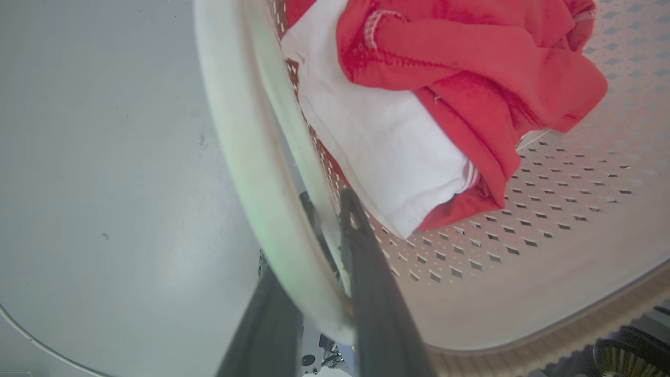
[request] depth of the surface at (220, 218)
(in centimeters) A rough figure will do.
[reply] 47 centimeters
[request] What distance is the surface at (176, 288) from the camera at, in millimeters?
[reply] 446 millimeters
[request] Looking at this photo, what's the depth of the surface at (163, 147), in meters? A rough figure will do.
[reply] 0.42 meters
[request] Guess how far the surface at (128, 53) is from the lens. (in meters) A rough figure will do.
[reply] 0.38 meters
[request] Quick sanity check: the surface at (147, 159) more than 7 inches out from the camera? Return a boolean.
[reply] true
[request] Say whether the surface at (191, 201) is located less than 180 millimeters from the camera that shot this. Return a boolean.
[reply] false
